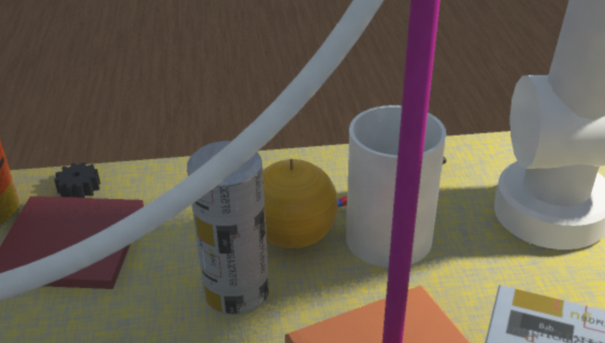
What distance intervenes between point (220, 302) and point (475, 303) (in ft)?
0.666

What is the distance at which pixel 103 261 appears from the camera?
2.009 feet

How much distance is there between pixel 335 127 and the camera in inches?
100.92

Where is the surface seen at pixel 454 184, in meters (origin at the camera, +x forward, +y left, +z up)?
(0.711, -0.148, -0.013)

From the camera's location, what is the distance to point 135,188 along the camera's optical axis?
0.711 metres

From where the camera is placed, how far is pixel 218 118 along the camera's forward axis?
2.618m

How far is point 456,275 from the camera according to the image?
607 mm

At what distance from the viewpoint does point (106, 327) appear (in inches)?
22.27

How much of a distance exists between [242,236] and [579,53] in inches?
11.10

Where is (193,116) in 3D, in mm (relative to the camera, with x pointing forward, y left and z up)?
(2632, 388, 196)

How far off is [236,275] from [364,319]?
10.2 cm

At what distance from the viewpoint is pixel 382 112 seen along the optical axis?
0.611 m

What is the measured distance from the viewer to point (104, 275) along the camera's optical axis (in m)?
0.599

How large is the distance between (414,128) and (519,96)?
25.6 cm

